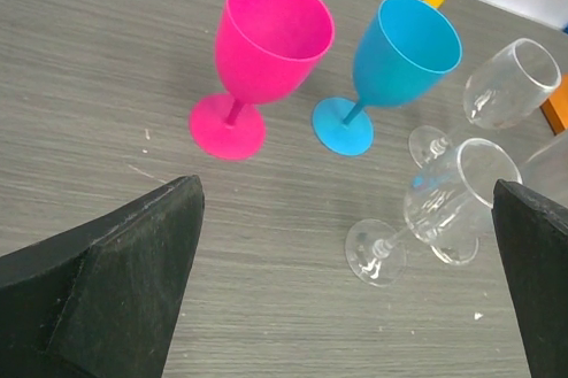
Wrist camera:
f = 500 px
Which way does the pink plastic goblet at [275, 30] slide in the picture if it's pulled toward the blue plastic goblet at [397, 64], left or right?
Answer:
right
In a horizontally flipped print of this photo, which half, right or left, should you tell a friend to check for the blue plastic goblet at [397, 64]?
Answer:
left
